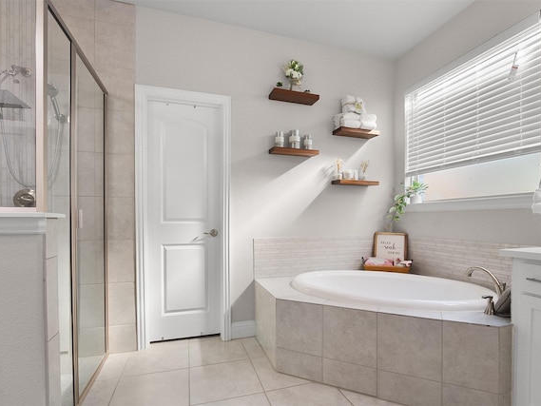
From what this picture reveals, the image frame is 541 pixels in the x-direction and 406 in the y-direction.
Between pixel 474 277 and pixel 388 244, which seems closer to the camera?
pixel 474 277

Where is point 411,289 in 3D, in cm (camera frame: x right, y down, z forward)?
(116, 71, 222)

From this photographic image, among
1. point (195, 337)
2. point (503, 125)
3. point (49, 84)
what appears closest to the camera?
point (49, 84)

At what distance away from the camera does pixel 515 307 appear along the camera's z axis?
4.32 feet

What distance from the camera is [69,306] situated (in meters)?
1.42

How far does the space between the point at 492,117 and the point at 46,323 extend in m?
2.78

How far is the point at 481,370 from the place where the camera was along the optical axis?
1.30 metres

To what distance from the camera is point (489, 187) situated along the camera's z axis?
199cm

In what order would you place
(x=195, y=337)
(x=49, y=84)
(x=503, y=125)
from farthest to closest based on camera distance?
(x=195, y=337) > (x=503, y=125) > (x=49, y=84)

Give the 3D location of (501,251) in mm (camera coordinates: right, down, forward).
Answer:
(1139, 239, 1313)

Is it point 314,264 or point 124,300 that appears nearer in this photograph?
point 124,300

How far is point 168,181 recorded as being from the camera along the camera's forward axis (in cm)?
225

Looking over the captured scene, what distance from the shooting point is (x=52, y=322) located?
41.2 inches

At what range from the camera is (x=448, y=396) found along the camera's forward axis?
1.37 meters

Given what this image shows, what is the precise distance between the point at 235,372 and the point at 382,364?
94 cm

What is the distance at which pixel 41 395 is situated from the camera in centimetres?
99

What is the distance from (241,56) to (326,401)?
260 centimetres

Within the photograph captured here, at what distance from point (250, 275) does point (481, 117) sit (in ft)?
7.22

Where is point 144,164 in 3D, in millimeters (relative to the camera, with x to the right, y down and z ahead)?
(-984, -297, 2145)

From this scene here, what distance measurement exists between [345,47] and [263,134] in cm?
122

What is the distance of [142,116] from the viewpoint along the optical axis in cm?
214

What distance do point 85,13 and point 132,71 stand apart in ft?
1.62

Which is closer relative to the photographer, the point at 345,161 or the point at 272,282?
the point at 272,282
